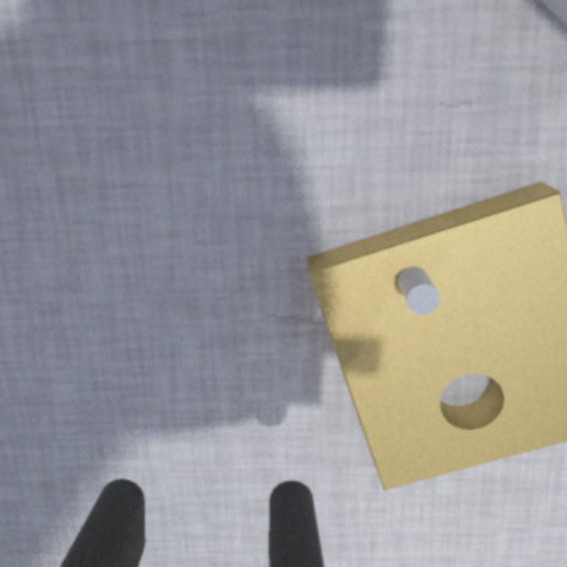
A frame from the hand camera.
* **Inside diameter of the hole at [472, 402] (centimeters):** 1.5
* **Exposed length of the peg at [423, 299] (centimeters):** 1.2
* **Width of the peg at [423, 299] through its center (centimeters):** 0.7
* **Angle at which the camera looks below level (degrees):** 71
